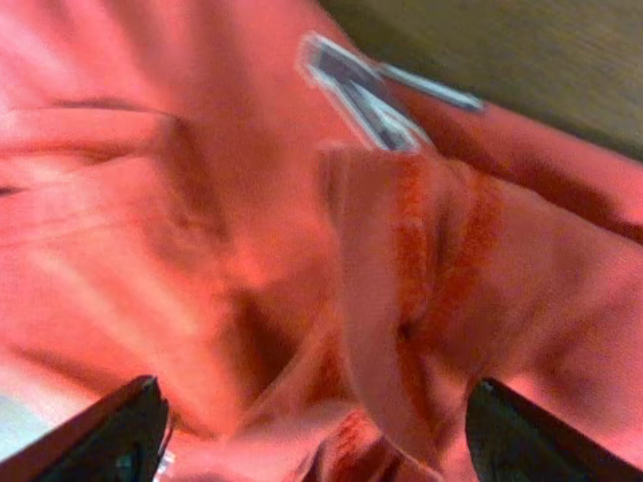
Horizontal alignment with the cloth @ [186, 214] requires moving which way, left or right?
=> left
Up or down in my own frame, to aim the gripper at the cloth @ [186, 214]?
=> up
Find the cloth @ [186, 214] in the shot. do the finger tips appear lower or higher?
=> lower
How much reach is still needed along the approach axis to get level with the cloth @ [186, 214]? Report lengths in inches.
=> 2.1 inches
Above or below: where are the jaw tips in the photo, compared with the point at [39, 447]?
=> above
